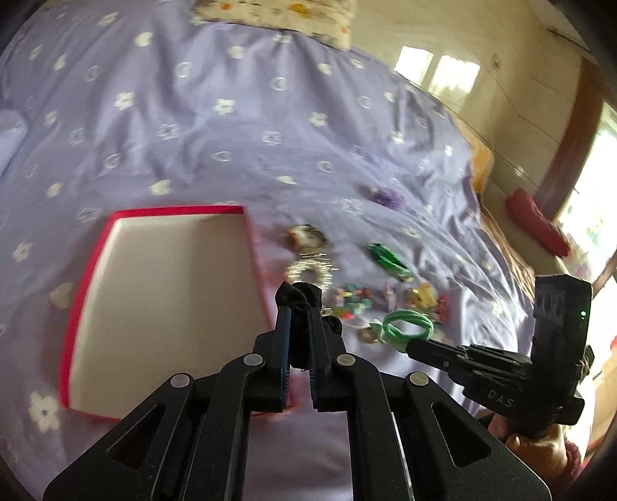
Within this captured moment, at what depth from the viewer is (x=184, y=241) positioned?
11.86 inches

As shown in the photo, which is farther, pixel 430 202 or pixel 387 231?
pixel 430 202

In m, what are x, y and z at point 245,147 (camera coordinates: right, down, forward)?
(-0.116, -0.236, 0.481)

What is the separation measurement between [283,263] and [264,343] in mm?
230

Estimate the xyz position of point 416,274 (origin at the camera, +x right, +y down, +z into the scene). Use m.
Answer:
(0.208, 0.036, 0.379)

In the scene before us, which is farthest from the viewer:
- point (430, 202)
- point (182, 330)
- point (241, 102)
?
point (430, 202)

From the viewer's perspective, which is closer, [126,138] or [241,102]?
[126,138]

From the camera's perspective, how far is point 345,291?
30.7cm

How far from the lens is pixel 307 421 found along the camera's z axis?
0.537ft

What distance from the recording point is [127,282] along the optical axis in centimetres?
23.0

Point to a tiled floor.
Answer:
[501, 95]

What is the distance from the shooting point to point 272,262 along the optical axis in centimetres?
31.6

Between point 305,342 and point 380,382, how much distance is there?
50 millimetres

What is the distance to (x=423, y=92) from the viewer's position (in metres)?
0.670

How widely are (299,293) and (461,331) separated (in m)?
0.295

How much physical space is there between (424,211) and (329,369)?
0.668 metres

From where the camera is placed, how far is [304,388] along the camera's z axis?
0.199 metres

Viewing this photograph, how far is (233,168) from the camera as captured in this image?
431 millimetres
